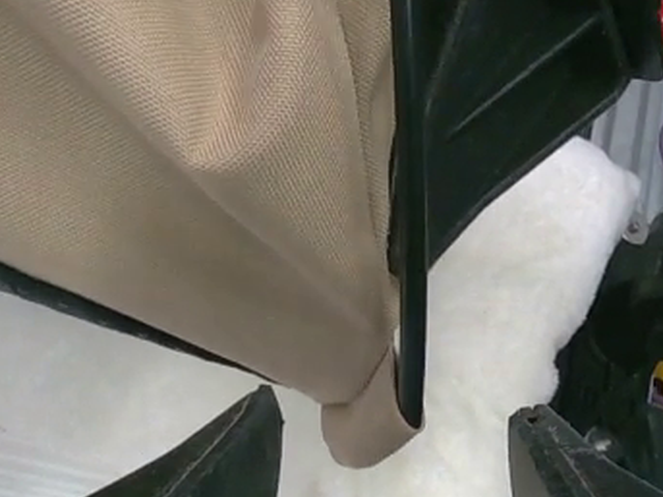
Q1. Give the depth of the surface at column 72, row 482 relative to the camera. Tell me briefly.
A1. Close to 425mm.

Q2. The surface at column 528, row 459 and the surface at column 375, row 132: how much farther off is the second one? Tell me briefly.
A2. Roughly 51mm.

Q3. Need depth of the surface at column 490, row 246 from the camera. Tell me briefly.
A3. It's about 438mm away.

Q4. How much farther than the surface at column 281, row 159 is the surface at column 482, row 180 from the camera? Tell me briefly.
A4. by 51mm

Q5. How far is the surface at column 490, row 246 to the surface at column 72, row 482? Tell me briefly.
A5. Somewhere around 269mm.

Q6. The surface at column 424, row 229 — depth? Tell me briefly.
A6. That's 166mm.

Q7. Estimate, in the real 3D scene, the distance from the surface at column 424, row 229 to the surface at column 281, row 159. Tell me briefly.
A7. It comes to 39mm.

